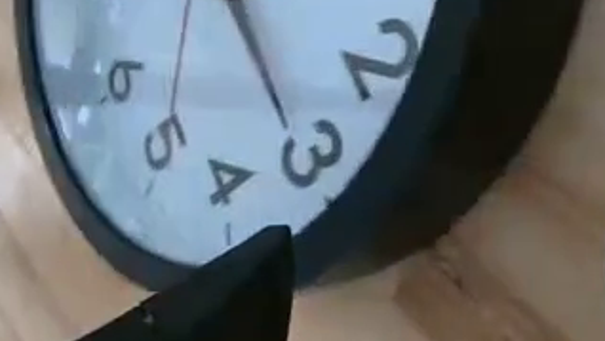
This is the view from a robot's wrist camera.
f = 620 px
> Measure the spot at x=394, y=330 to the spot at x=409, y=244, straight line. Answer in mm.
About 34 millimetres, straight-line.
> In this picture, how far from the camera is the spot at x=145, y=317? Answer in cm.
That's 7.2 centimetres.
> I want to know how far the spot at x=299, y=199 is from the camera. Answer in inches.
It's about 6.5 inches away.
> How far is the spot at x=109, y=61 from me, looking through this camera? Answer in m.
That's 0.228 metres.
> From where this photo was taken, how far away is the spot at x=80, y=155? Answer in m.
Roughly 0.228 metres.
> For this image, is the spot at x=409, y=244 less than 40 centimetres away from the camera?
yes
